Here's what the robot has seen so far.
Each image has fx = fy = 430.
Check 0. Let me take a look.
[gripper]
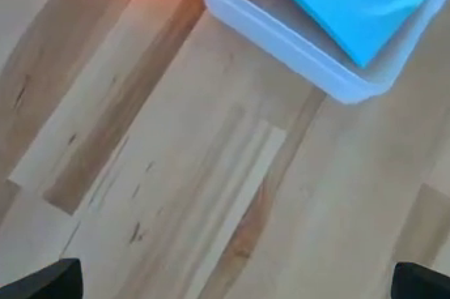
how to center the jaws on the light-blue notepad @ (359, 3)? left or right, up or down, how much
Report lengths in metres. right 0.087, then up 0.088
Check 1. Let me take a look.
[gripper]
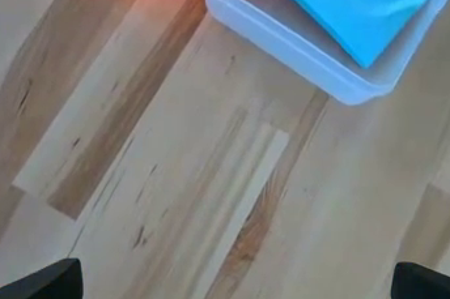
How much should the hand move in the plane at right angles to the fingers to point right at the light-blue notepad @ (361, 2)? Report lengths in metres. right 0.088, then up 0.089
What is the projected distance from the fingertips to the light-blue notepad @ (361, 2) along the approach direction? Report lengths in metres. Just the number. 0.205
